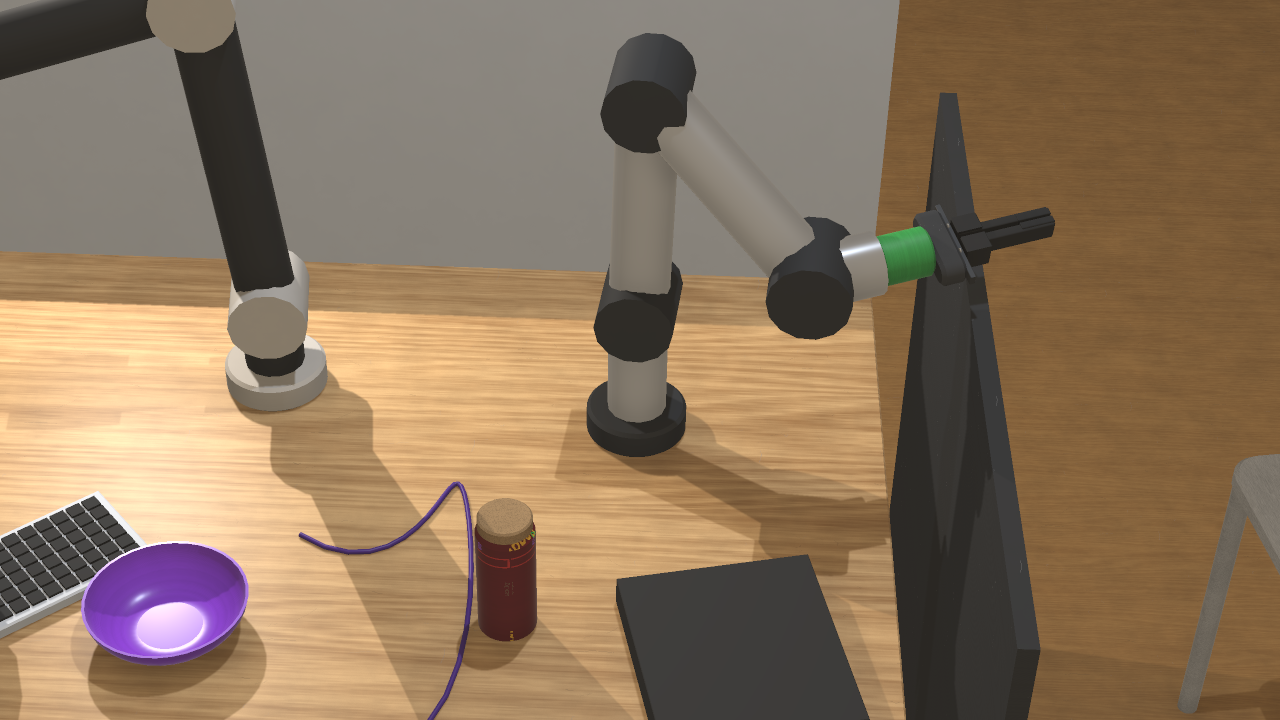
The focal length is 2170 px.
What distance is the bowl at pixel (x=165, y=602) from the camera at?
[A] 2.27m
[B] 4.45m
[A] 2.27m
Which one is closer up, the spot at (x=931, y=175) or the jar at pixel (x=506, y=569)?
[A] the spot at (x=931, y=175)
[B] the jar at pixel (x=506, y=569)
[B] the jar at pixel (x=506, y=569)
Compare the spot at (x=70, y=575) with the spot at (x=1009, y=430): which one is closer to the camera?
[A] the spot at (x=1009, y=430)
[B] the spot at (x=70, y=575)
[B] the spot at (x=70, y=575)
